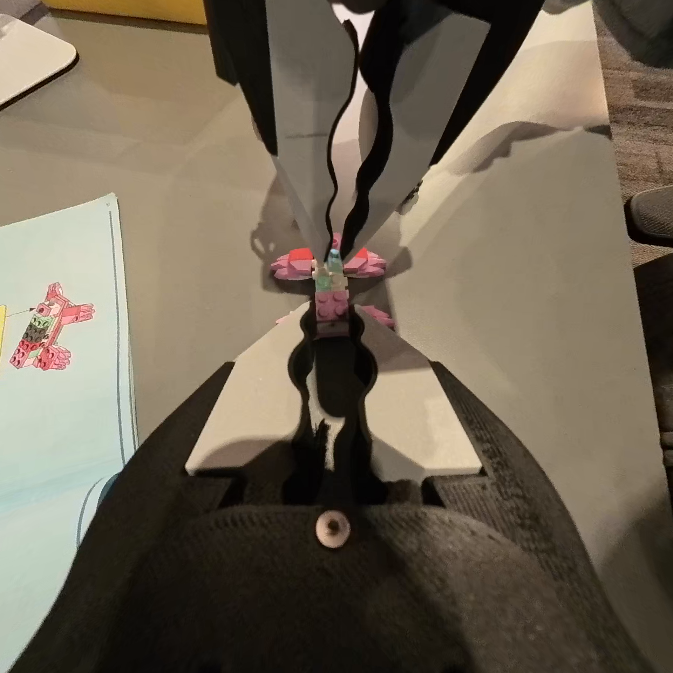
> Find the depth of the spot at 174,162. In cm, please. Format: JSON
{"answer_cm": 22.2}
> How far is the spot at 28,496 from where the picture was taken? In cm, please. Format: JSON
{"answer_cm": 13.4}
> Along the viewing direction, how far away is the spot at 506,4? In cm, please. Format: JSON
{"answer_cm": 7.9}
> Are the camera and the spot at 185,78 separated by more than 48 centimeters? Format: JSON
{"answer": false}
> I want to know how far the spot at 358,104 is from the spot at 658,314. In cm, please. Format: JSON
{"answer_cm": 27.1}
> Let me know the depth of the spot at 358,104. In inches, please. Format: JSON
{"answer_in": 9.6}
